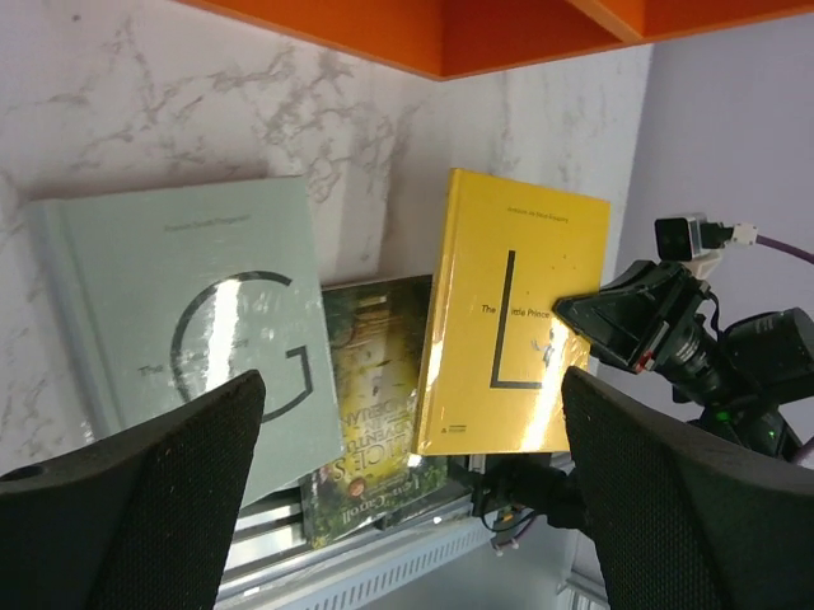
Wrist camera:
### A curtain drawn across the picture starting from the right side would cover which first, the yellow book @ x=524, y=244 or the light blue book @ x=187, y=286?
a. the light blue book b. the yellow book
b

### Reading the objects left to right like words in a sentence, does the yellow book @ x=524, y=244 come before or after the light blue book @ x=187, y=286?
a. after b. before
a

